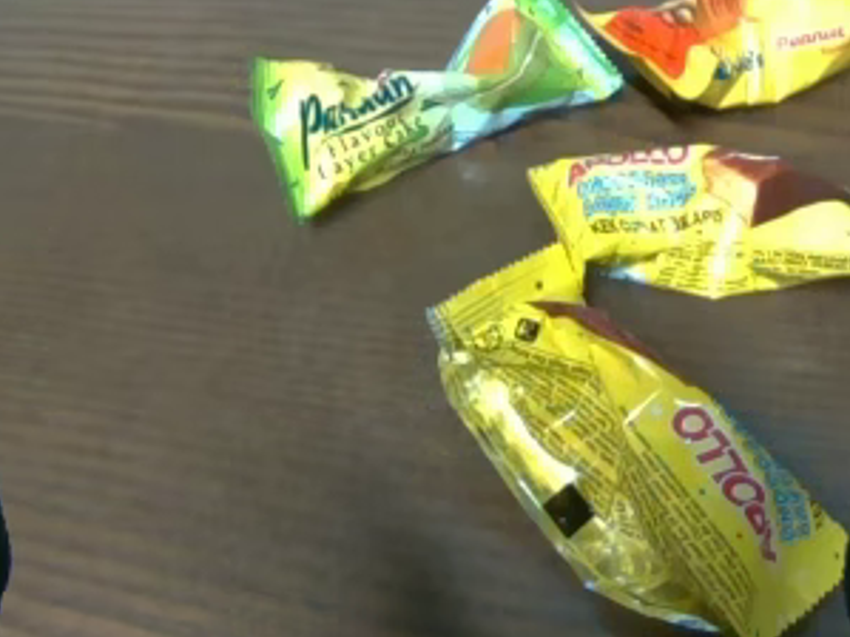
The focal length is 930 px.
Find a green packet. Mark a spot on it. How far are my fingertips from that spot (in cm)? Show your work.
Where the fingertips would meet: at (409, 522), depth ~ 9.5 cm
Green packet: at (351, 126), depth ~ 29.3 cm
Forward = object depth - fingertip depth = 29.3 - 9.5 = 19.8 cm
Right of the fingertips ~ -2.0 cm
Down from the fingertips ~ -5.5 cm
Distance = sqrt(forward**2 + right**2 + down**2) = sqrt(19.8**2 + (-2.0)**2 + (-5.5)**2) = 20.6 cm
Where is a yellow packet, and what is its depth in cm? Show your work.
Pixel: (686, 524)
Opposite edges: (456, 297), (786, 627)
Span in pixels = sqrt((786 - 456)**2 + (627 - 297)**2) = 467 px
Real span ~ 10.4 cm
Distance = focal length * real span / span in pixels = 930 * 10.4 / 467 = 20.7 cm
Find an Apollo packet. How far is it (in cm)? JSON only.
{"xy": [763, 32], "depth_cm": 31.1}
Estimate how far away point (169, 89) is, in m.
0.356
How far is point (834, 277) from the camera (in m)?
0.274
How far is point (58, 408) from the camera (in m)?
0.261
